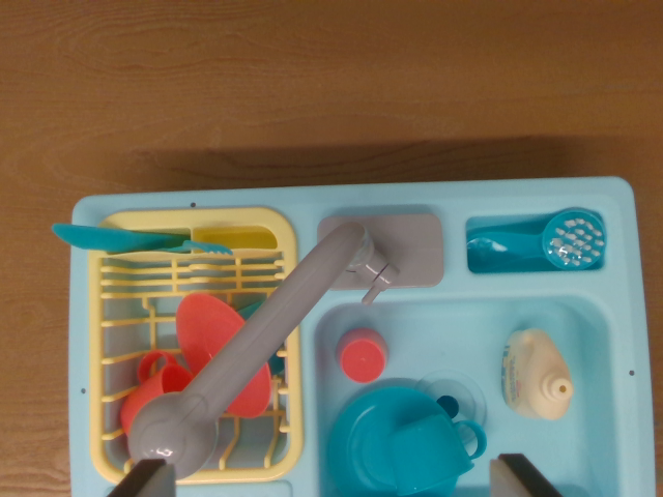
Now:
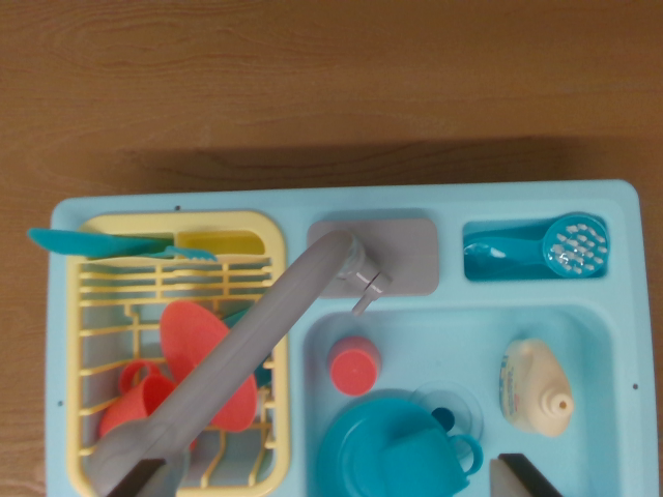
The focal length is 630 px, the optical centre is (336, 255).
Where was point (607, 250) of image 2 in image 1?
[604, 243]
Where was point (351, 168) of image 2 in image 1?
[357, 166]
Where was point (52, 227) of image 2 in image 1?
[73, 223]
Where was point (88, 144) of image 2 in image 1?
[104, 145]
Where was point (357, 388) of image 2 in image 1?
[366, 376]
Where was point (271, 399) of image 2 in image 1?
[285, 386]
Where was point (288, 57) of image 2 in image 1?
[296, 60]
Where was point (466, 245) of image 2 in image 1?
[469, 240]
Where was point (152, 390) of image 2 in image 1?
[169, 379]
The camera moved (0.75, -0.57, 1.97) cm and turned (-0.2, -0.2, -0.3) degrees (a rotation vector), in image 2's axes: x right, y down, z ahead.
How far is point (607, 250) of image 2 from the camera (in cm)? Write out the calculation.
In image 1: (604, 243)
Lens distortion: small
With the camera's turn undone = (604, 243) rotated by (0.2, 0.2, 0.3) degrees = (607, 242)
Shift in y = 242 - 250 = -8 px, too small to triangulate
Depth by eye: about 40.0 cm
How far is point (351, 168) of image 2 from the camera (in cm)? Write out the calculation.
In image 1: (357, 166)
Lens distortion: small
With the camera's turn undone = (357, 166) rotated by (0.2, 0.2, 0.3) degrees = (360, 164)
Shift in x = 360 - 351 = 9 px, too small to triangulate
Depth by eye: about 51.2 cm
